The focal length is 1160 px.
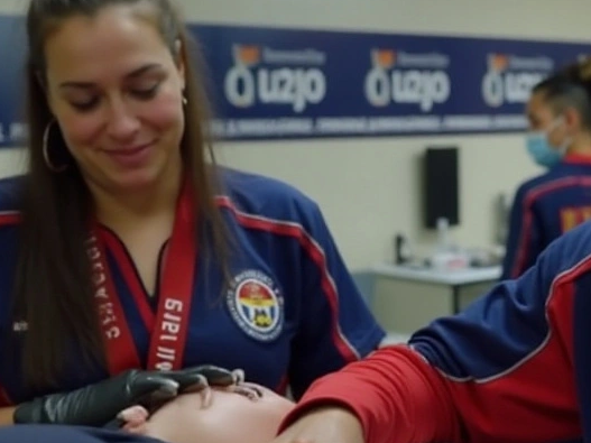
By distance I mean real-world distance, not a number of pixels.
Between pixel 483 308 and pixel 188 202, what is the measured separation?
1.67ft

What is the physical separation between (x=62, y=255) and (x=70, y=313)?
0.09 metres

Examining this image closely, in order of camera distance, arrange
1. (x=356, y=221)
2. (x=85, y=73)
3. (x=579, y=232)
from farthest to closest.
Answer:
1. (x=356, y=221)
2. (x=85, y=73)
3. (x=579, y=232)

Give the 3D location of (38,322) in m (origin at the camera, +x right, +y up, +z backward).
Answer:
(-0.34, -0.13, -1.58)

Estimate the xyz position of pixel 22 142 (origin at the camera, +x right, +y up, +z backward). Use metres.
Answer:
(-0.39, 0.11, -1.73)

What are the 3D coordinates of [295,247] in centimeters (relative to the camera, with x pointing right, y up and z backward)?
(0, -4, -172)

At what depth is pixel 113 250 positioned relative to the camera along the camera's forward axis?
166 centimetres

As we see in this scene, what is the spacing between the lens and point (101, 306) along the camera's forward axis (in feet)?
5.29

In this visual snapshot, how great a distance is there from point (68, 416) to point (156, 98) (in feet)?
1.46

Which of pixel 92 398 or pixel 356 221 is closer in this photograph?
pixel 92 398

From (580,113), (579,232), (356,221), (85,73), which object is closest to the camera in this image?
(579,232)

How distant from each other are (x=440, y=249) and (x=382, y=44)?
1032mm

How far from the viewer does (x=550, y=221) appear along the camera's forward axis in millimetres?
3561

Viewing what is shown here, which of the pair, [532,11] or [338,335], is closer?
[338,335]

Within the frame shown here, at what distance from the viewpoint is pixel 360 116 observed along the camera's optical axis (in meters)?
5.44

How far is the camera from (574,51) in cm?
644

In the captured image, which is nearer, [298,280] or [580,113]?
[298,280]

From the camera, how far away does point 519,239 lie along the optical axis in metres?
3.68

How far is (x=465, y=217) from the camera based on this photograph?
588cm

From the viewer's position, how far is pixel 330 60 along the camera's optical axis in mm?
5310

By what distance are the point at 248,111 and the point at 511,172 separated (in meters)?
1.74

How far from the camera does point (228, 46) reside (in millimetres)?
4957

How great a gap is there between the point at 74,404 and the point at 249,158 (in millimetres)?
3656
